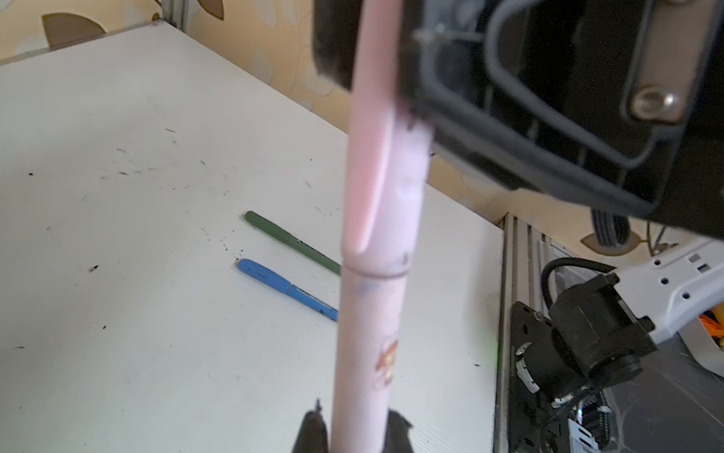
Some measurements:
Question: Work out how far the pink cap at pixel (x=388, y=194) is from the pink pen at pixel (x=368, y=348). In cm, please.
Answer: 2.5

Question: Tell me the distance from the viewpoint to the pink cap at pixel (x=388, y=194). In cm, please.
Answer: 5.4

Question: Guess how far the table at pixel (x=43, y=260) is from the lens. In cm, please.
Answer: 33.1

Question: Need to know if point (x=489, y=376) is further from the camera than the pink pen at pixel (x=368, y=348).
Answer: Yep

